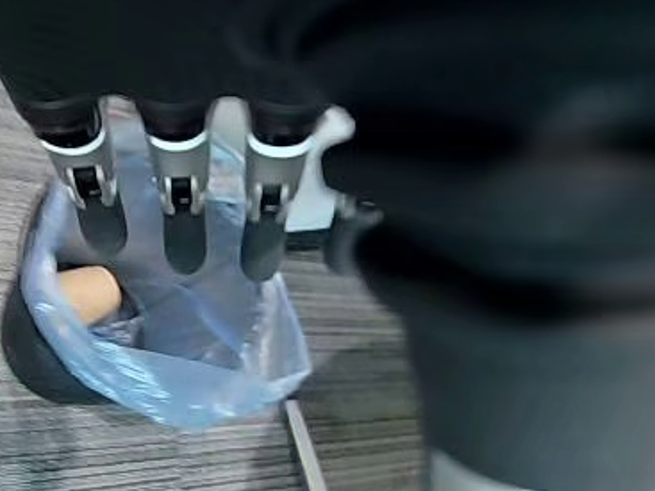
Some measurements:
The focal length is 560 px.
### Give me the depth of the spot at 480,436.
7.0 centimeters or so.

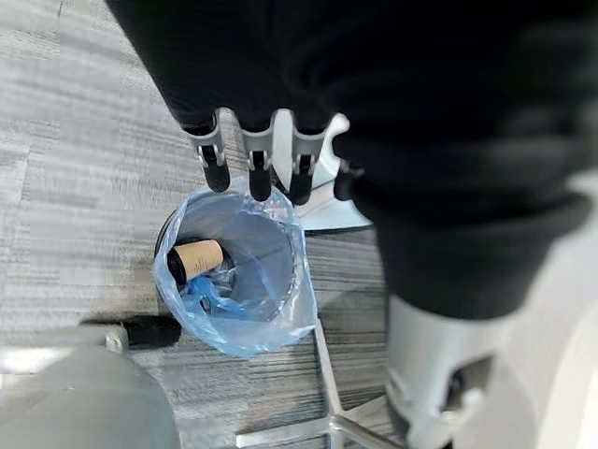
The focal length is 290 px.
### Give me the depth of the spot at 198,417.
56.7 centimeters or so.

